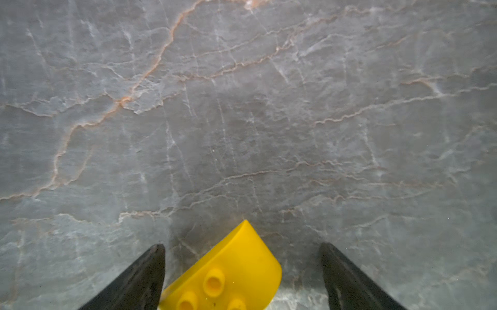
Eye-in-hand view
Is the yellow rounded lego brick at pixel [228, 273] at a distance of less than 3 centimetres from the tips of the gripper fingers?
yes
